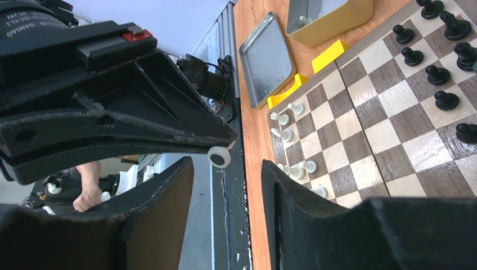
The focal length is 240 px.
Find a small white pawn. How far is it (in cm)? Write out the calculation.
Position in the image: (285, 135)
Endpoints: (273, 134), (293, 137)
Span in pixels = √((293 - 273)² + (137 - 134)²) = 20 px
True span ≈ 3.1 cm
Distance = focal length × true span / span in pixels = 240 × 3.1 / 20 = 37.2 cm
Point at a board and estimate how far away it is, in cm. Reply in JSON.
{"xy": [424, 162], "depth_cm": 21.7}
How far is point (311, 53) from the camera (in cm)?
40.2
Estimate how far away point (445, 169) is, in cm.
20.4
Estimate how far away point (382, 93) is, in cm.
26.4
